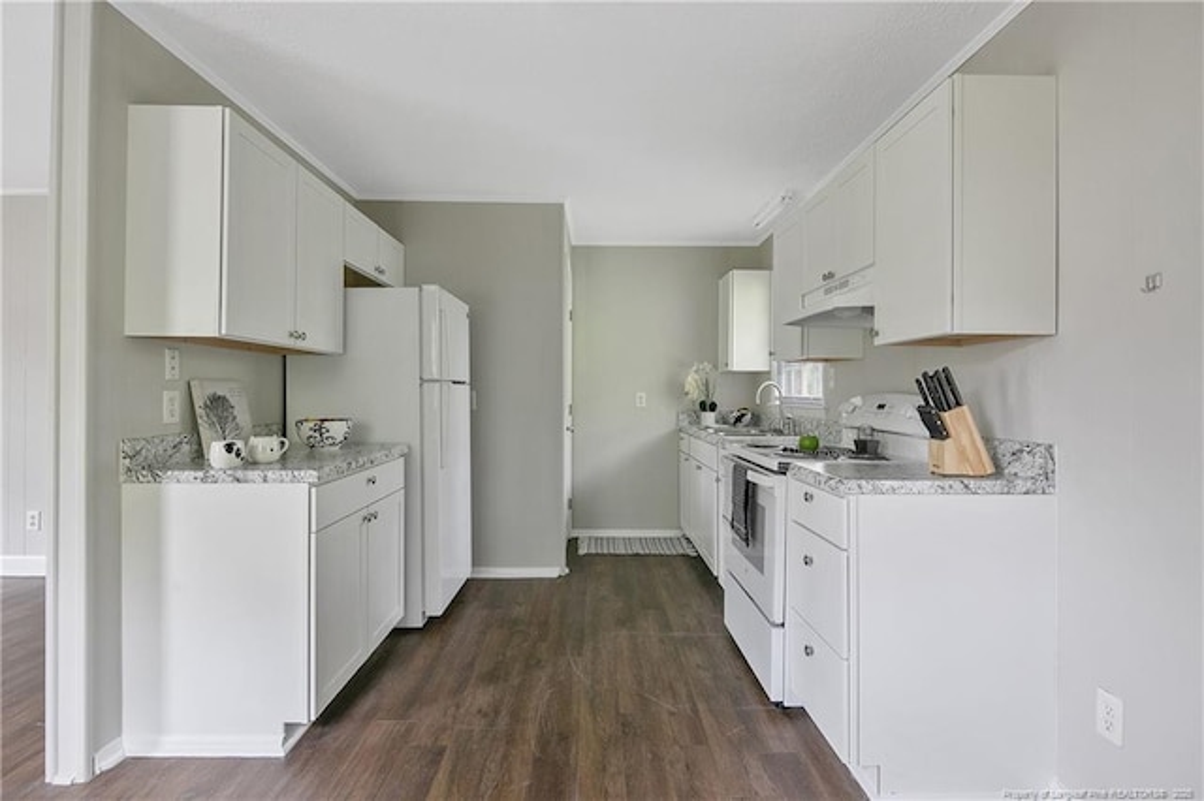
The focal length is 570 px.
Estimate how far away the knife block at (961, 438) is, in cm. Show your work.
Endpoints: (965, 405), (965, 477)
Real span ≈ 22.1 cm
Apparent span = 477 - 405 = 72 px
Distance = focal length × real span / apparent span = 570 × 22.1 / 72 = 175.0 cm
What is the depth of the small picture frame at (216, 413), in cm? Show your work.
Endpoints: (189, 380), (206, 456)
Real span ≈ 30.9 cm
Apparent span = √((206 - 189)² + (456 - 380)²) = 78 px
Distance = focal length × real span / apparent span = 570 × 30.9 / 78 = 225.8 cm
